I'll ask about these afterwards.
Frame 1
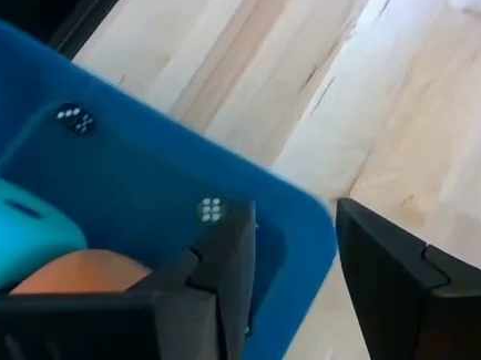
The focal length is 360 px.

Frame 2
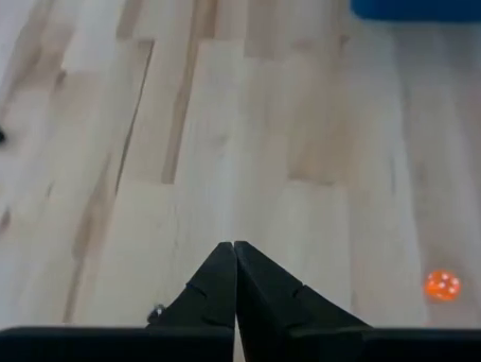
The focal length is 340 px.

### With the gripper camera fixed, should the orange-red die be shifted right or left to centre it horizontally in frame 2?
Left

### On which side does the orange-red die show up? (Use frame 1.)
Left

